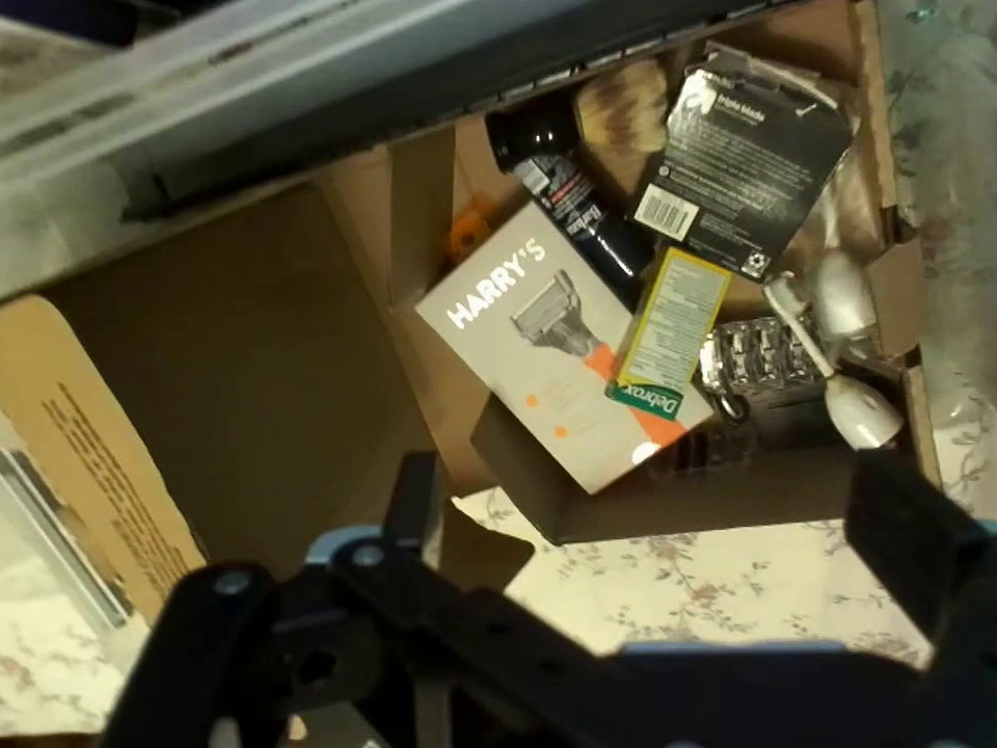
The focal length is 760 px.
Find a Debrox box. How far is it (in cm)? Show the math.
Position in the image: (675, 322)
Endpoints: (639, 409), (699, 257)
Size in pixels = sqrt((699 - 639)^2 + (409 - 257)^2) = 163 px
True size: about 10.1 cm
Distance from the camera = focal length * true size / size in pixels = 760 * 10.1 / 163 = 47.1 cm
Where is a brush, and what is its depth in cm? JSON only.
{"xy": [626, 104], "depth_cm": 42.7}
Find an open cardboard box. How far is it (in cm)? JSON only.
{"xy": [720, 498], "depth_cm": 49.9}
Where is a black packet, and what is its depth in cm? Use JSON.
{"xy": [748, 156], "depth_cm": 43.2}
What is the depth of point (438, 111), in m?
0.395
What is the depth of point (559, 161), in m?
0.469
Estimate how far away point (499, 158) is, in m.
0.460
